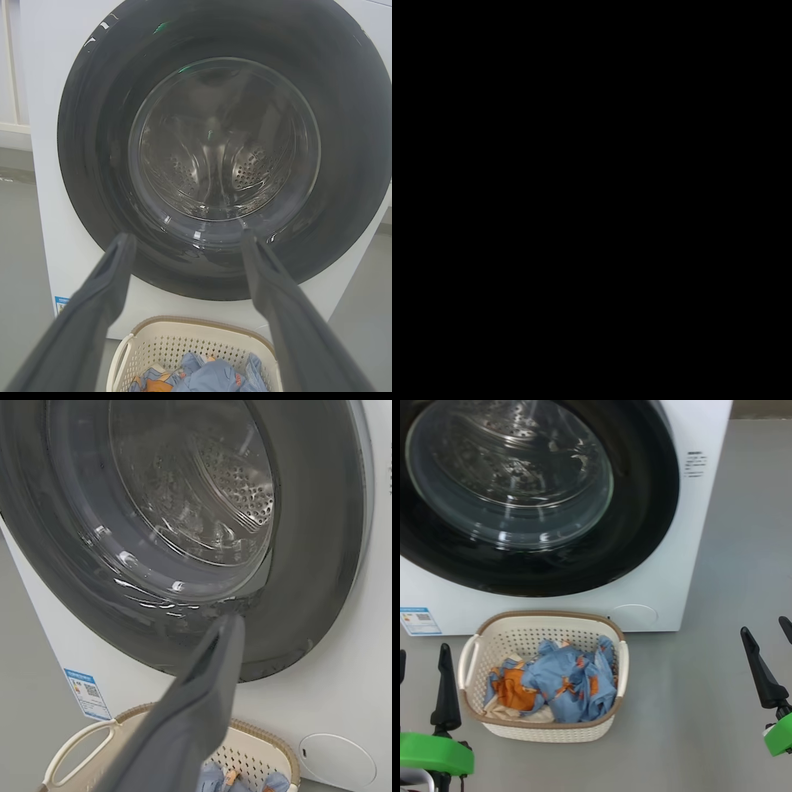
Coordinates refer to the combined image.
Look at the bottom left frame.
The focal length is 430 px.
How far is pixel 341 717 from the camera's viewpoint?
19.20 inches

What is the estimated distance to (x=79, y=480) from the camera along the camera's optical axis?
538 mm

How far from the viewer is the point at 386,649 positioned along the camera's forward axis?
1.324ft

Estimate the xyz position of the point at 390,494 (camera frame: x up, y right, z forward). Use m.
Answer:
(0.083, 0.157, 0.323)

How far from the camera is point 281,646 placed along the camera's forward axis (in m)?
0.423

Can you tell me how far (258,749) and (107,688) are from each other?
275 mm

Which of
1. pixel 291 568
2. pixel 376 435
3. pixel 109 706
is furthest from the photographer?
pixel 109 706

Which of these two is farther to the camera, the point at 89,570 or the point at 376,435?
the point at 89,570

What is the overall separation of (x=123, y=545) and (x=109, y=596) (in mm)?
64

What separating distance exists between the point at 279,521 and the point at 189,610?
0.593ft

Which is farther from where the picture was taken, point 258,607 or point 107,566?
point 107,566

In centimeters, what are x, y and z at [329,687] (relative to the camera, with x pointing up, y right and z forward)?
(-10.5, 14.9, 47.3)

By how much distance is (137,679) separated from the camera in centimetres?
66.8

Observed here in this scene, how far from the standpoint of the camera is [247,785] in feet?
1.931

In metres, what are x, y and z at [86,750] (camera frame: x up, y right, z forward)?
(-0.196, -0.133, 0.619)

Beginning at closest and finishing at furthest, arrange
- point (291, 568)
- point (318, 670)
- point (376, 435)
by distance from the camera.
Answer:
point (376, 435) → point (291, 568) → point (318, 670)

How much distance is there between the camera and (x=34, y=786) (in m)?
0.721

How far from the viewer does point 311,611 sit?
37.8 cm

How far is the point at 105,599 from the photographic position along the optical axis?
0.568 m

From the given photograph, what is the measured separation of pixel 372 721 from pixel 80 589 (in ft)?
1.257

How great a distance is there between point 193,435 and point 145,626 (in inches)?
9.09

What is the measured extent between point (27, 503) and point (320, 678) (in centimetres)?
39.4
